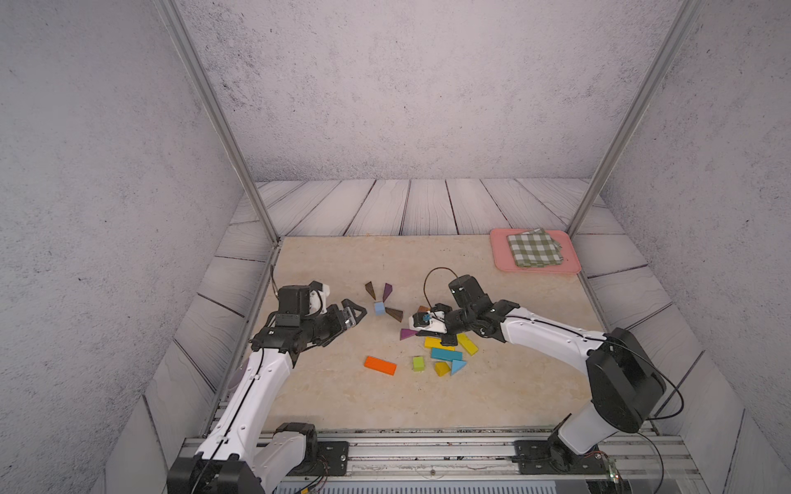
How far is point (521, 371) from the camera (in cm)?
88.6
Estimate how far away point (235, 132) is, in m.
0.948
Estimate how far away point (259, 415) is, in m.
0.457
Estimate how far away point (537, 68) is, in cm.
82.6
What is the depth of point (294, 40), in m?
0.773
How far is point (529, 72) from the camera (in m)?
0.832
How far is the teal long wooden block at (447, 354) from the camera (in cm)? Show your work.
Endpoints: (430, 353), (464, 356)
Actual span ≈ 10.1 cm
Apparent span = √((464 - 430)² + (356 - 353)²) = 34 px
Focal length ≈ 310 px
Depth = focal length · actual span / apparent span = 310 · 10.1 / 34 = 92.1 cm
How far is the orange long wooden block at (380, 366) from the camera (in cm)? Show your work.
Endpoints: (364, 361), (395, 370)
Actual span ≈ 9.2 cm
Apparent span = √((395 - 364)² + (370 - 361)²) = 32 px
Depth = focal length · actual span / apparent span = 310 · 9.2 / 32 = 89.1 cm
